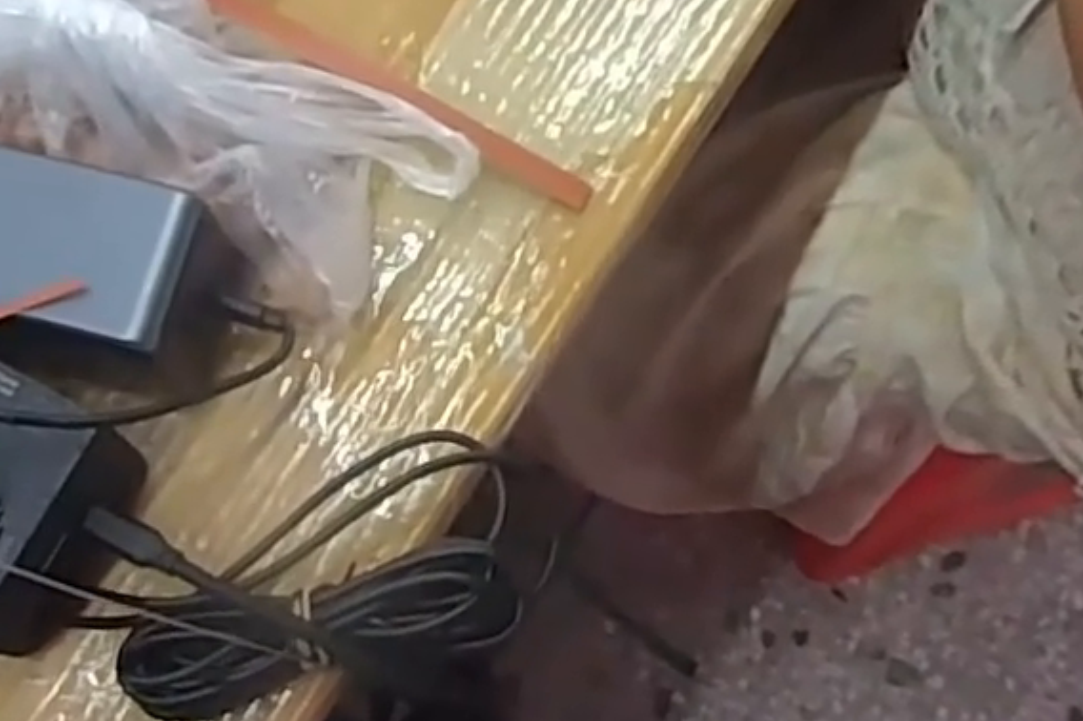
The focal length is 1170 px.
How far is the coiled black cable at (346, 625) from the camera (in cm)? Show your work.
Edge pixels: (78, 619), (521, 596)
Real size ≈ 12.6 cm
Size in the image = √((521 - 78)² + (619 - 596)²) = 444 px
Depth = focal length · real size / size in the image = 1170 · 12.6 / 444 = 33.2 cm
